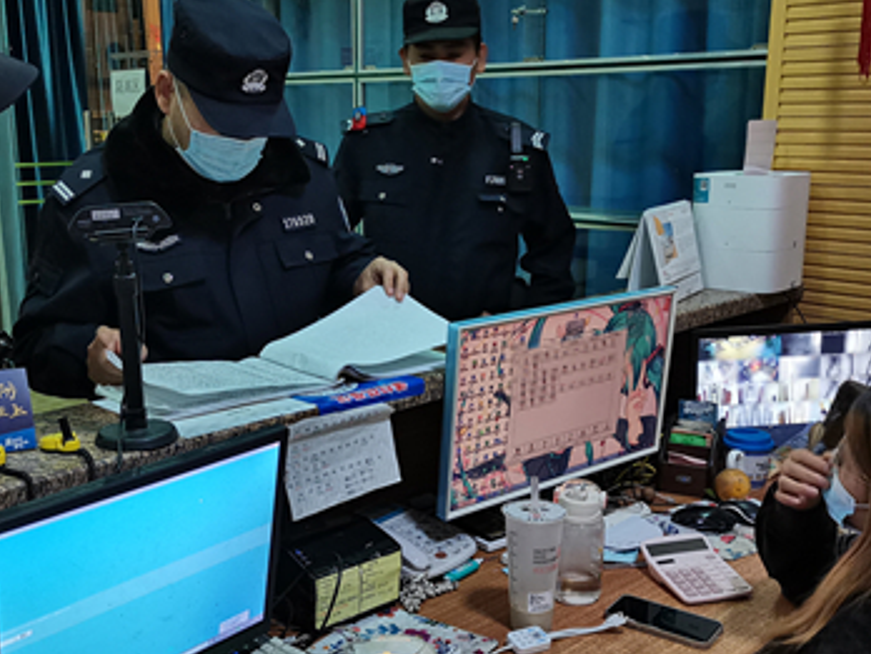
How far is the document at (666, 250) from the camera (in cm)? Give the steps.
Endpoints: (677, 200), (678, 300)
Actual size ≈ 20.7 cm
Apparent size = √((678 - 677)² + (300 - 200)²) = 100 px
Focal length ≈ 1030 px
Depth = focal length · actual size / apparent size = 1030 · 20.7 / 100 = 213.2 cm
